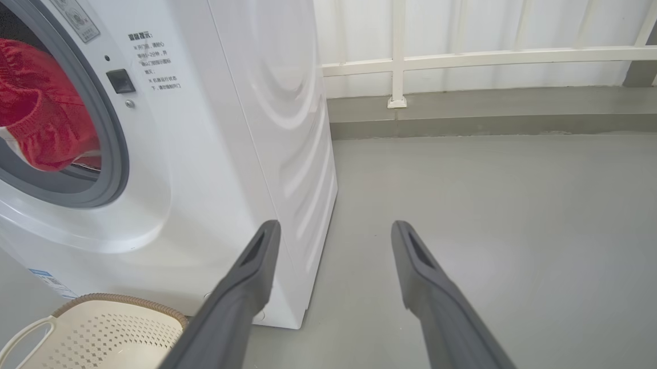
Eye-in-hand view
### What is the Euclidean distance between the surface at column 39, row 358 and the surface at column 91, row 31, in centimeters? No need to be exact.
Around 54 cm.

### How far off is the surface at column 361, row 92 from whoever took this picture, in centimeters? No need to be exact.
About 127 cm from the camera.

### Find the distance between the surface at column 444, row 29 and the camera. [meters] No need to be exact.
It's about 1.06 m away.

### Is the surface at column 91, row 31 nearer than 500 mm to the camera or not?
yes

